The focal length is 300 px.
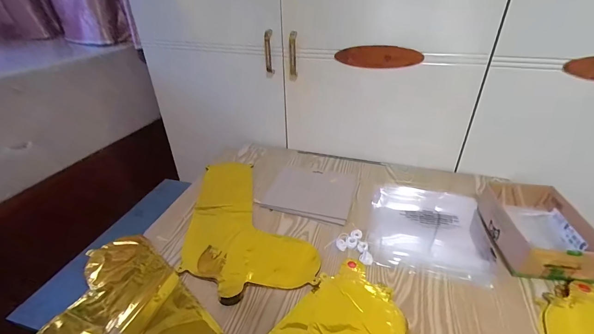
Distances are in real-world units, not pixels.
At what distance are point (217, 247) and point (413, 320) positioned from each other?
356 millimetres

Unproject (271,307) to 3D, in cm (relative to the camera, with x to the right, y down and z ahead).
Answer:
(-3.9, 21.9, 46.1)

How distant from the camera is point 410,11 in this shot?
0.692 meters

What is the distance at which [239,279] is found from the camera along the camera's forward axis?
0.488 meters

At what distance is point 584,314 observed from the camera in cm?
42.9

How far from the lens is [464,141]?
0.741 metres

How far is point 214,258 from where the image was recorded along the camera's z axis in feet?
1.792

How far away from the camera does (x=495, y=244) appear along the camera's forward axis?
555 mm

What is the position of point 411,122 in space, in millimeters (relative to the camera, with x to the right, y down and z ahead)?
(307, -118, 790)

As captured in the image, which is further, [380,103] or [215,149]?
[215,149]

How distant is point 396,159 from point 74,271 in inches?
31.01

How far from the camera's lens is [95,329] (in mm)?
434

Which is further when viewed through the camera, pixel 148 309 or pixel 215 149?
pixel 215 149

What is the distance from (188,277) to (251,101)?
115.2 cm

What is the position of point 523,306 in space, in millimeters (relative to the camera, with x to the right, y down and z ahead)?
(346, 214, 452)

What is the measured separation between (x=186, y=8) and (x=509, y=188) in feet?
4.105

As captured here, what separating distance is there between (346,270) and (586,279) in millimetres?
385

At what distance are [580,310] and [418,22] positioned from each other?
62.2 centimetres

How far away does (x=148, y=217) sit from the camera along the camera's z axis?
0.722 m

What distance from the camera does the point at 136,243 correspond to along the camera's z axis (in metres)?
0.577

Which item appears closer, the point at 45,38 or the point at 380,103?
the point at 380,103

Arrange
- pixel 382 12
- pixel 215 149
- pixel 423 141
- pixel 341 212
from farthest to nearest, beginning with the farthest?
1. pixel 215 149
2. pixel 423 141
3. pixel 382 12
4. pixel 341 212

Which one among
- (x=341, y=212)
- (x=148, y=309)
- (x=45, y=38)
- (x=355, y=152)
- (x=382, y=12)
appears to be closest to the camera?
(x=148, y=309)
